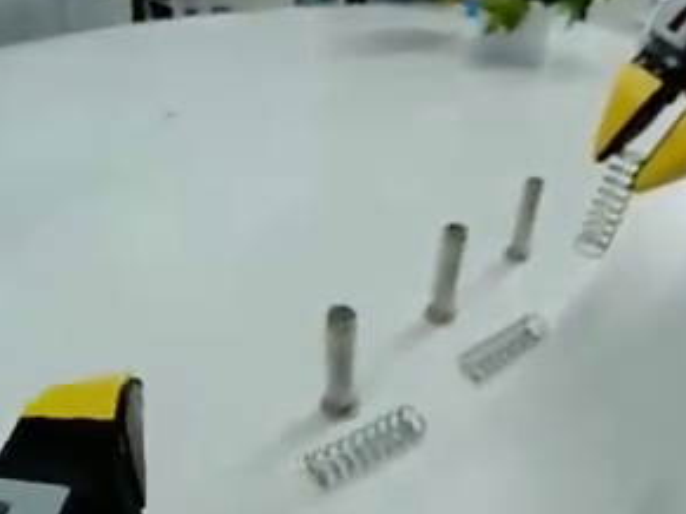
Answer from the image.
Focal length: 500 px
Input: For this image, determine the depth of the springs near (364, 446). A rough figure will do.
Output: 203 millimetres
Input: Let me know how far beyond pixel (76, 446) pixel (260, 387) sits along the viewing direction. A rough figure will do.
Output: 157 millimetres
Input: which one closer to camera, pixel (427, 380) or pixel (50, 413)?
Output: pixel (50, 413)
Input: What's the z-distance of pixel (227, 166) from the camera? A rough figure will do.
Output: 421 millimetres
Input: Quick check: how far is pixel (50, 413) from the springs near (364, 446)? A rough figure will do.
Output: 145 millimetres
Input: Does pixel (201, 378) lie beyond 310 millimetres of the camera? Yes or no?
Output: no
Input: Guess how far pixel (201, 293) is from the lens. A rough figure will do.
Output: 284 millimetres
